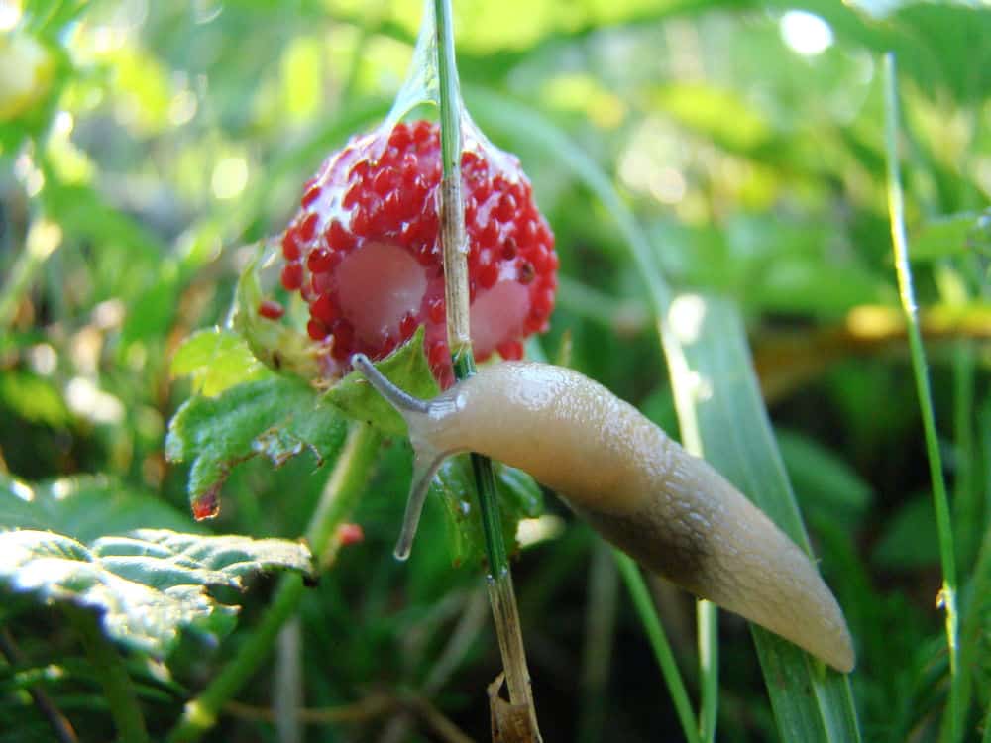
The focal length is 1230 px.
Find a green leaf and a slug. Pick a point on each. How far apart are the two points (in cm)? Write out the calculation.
Green leaf: pixel (249, 432), depth: about 5.8 cm
Slug: pixel (625, 492), depth: about 6.0 cm
Gap across the image: about 1.8 cm
Depth gap = 6.0 - 5.8 = 0.2 cm
Distance = sqrt(gap across the image^2 + depth gap^2) = sqrt(1.8^2 + 0.2^2) = 1.8 cm
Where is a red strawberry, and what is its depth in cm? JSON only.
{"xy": [401, 250], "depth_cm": 5.7}
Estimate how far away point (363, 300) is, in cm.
5.8
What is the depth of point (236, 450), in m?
0.06
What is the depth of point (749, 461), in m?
0.07
